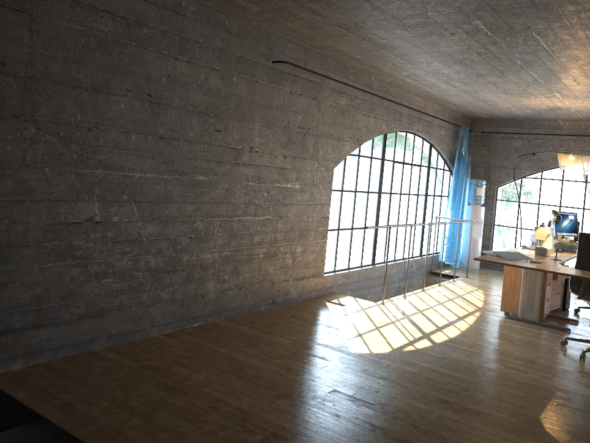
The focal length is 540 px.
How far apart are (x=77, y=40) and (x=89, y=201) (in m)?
1.02

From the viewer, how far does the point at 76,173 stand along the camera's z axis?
3.40 meters

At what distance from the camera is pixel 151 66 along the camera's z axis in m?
3.73

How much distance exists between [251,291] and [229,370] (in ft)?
4.69

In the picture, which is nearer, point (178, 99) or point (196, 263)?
point (178, 99)

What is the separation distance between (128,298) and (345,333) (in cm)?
182

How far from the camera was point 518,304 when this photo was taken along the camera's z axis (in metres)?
5.70

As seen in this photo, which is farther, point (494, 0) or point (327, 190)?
point (327, 190)

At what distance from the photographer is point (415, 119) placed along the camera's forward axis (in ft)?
24.2

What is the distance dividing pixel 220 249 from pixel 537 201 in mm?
21724

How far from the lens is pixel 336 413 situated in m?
3.10

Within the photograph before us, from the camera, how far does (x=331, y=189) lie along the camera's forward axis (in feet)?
19.2

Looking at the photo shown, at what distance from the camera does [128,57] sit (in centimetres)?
356

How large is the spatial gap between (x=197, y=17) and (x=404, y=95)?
375 centimetres

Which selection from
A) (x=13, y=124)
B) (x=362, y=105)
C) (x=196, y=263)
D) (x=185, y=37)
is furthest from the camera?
(x=362, y=105)

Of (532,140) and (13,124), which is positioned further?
(532,140)

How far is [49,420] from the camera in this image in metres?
2.73

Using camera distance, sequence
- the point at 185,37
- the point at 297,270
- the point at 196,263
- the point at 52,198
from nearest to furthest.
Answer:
the point at 52,198, the point at 185,37, the point at 196,263, the point at 297,270

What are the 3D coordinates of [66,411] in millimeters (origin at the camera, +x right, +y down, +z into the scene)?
(-1148, 947, 2829)

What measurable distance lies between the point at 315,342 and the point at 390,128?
3.44 metres

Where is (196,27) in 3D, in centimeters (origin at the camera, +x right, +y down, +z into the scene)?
(-75, -147, 400)

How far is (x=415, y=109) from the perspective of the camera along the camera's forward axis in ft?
23.0

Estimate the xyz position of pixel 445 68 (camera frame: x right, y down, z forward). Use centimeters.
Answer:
(156, -157, 546)
